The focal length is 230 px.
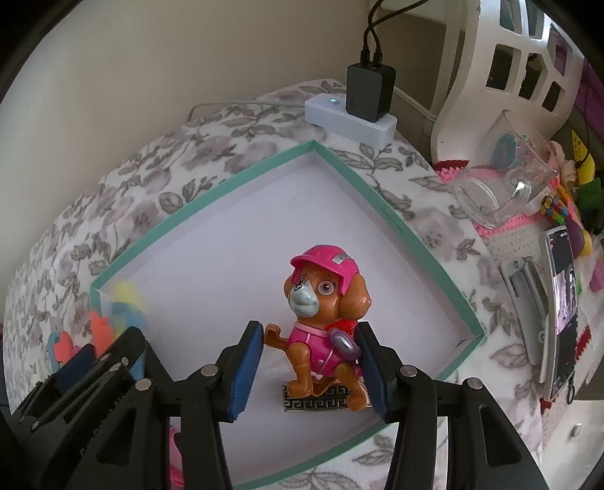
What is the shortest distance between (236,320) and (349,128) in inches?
9.47

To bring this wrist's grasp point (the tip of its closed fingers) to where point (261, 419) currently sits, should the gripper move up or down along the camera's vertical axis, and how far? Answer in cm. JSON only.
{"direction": "down", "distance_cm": 7.7}

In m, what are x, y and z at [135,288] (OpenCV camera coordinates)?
(-0.178, 0.024, 0.194)

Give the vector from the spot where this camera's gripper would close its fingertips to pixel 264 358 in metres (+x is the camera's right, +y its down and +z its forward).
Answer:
(-0.032, 0.032, 0.032)

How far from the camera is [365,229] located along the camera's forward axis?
0.641 ft

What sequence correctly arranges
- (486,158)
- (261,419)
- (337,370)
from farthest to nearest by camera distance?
1. (486,158)
2. (261,419)
3. (337,370)

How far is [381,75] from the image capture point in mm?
161

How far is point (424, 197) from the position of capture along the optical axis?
0.21m

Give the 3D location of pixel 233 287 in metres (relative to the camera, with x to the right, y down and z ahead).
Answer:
(-0.060, 0.018, 0.185)

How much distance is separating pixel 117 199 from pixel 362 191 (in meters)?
0.35

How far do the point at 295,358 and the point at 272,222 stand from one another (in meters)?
0.14

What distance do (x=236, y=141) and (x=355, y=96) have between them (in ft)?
0.53

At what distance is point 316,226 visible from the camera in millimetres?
201

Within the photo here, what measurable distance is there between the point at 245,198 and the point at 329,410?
199mm

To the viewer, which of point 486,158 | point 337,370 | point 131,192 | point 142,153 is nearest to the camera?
point 337,370

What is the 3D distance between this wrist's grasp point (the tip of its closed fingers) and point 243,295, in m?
0.07

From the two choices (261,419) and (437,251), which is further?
(437,251)

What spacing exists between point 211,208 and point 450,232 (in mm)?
231

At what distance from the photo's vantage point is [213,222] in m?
0.21

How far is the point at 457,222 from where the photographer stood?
0.632 feet

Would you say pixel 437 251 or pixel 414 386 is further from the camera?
pixel 437 251

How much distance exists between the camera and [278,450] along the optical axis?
13.2cm

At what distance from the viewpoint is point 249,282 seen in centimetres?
18.6

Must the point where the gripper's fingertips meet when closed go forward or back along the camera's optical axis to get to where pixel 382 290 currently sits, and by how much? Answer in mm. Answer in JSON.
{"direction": "forward", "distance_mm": 44}

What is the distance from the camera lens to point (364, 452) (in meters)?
0.13

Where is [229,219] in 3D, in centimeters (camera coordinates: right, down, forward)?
(-7.3, -4.4, 21.1)

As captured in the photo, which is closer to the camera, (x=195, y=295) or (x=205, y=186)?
(x=195, y=295)
